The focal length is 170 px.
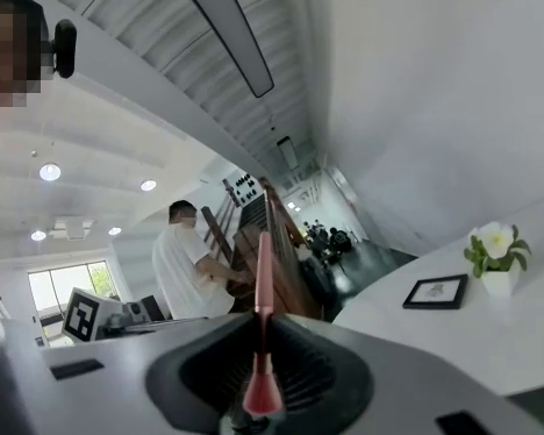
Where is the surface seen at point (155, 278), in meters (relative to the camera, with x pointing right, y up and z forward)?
(-1.410, -0.727, 1.794)

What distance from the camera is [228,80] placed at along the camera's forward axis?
1.457 metres

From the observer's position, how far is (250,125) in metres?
2.239

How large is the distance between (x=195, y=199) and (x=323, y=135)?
3.045 m

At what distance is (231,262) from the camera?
3.417 m

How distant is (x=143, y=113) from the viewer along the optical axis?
3.795 m

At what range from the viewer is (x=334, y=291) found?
2703mm

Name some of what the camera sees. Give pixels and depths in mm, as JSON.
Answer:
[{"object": "pink stick", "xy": [262, 312], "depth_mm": 100}]

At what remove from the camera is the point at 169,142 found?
5.112m

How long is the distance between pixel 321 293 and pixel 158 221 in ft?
8.728

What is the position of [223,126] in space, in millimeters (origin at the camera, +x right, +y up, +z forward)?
(-585, 1129, 1986)

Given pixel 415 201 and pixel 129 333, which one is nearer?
pixel 129 333

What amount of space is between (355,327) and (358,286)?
2360mm

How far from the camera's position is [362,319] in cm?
46.4

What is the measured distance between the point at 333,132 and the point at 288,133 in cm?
91.5

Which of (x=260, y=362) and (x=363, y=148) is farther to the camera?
(x=363, y=148)

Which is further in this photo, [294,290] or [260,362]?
[294,290]

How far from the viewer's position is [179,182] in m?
6.405
